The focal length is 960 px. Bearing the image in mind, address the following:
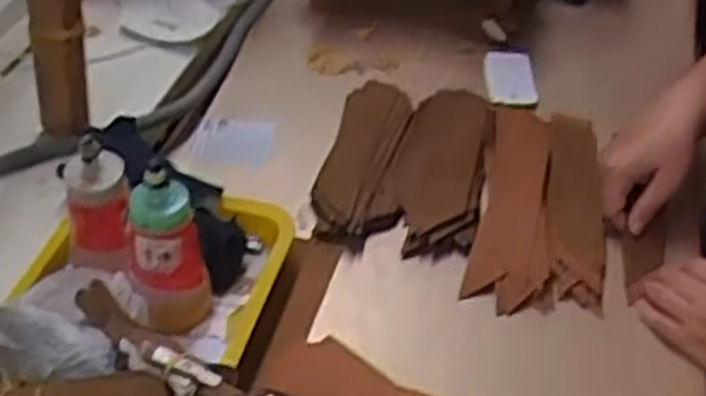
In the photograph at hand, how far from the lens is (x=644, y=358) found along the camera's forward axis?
31.39 inches

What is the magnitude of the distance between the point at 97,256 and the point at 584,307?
16.42 inches

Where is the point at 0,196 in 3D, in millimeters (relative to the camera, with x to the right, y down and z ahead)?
(-319, -1, 864)

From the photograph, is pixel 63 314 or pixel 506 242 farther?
pixel 506 242

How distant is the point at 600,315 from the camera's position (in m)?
0.83

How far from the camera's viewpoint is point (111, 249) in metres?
0.78

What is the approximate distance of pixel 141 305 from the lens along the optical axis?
29.59 inches

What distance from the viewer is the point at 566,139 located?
1.01 m

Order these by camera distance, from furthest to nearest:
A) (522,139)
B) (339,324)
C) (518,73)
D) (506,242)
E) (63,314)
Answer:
(518,73), (522,139), (506,242), (339,324), (63,314)

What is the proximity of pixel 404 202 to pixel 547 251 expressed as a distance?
0.14 m

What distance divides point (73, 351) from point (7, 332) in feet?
0.16

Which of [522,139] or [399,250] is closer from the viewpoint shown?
[399,250]

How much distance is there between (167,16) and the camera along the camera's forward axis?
3.855 ft

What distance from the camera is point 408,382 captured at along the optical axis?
2.462 feet

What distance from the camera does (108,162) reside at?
2.471 ft

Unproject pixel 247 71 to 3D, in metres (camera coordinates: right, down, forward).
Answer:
(-0.126, -0.151, 1.146)

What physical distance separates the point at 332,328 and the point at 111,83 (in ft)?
1.35

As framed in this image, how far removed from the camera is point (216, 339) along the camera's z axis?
765mm

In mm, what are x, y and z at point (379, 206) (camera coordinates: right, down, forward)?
(25, 8, 907)

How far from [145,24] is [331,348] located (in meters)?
0.53

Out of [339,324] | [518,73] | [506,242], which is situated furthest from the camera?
[518,73]

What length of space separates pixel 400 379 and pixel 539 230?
21.9cm

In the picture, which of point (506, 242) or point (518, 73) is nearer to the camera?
point (506, 242)
